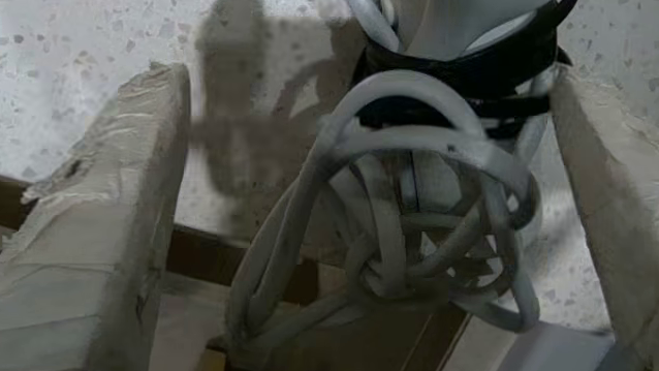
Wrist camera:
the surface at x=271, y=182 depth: 19.9 centimetres
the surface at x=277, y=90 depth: 18.4 centimetres
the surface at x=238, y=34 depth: 17.7 centimetres
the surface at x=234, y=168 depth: 19.6 centimetres
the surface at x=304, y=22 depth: 17.5 centimetres
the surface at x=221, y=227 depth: 20.5 centimetres
